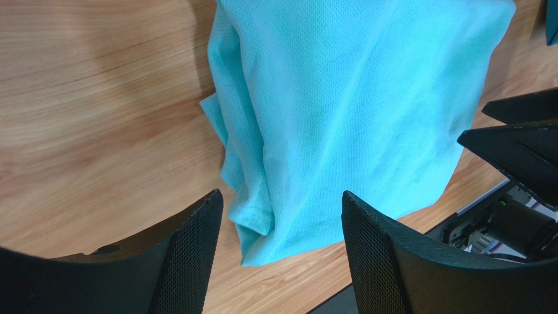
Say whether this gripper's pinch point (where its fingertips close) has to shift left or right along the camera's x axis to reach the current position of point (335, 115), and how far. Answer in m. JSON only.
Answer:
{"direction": "right", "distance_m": 0.032}

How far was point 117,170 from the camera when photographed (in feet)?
0.542

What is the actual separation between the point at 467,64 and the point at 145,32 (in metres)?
0.229

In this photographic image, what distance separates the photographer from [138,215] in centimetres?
18.3

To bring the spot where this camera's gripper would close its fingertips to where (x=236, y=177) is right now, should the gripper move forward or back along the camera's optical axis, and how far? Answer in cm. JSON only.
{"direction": "forward", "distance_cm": 4.5}

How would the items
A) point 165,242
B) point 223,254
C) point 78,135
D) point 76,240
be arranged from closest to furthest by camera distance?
point 165,242, point 78,135, point 76,240, point 223,254

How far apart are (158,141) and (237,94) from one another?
0.185ft

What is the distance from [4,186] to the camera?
144 millimetres

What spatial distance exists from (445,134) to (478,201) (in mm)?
224

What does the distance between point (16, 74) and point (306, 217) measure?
0.597ft

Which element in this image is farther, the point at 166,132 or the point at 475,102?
the point at 475,102

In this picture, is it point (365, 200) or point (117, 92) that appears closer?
point (117, 92)

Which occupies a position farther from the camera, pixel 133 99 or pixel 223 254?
pixel 223 254

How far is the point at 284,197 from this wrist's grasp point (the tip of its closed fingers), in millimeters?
31

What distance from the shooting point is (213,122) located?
175 millimetres

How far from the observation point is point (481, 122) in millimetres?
319

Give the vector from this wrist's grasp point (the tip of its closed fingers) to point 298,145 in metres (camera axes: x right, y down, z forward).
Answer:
(0.010, -0.028, 0.020)

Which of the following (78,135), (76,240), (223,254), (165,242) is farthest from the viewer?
(223,254)

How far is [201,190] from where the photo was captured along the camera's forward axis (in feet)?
0.642

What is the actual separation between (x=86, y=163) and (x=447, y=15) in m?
0.244

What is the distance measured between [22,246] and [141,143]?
0.088m

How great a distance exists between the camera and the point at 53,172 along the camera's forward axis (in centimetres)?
15.1

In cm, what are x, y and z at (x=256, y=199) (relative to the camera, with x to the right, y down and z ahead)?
(-1.7, 2.5, 18.1)

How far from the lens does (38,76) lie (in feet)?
0.433

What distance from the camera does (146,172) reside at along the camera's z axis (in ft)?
0.569

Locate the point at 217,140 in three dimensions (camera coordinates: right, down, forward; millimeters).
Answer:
(-43, -13, 186)

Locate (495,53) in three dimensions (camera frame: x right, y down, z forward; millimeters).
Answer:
(212, -106, 279)
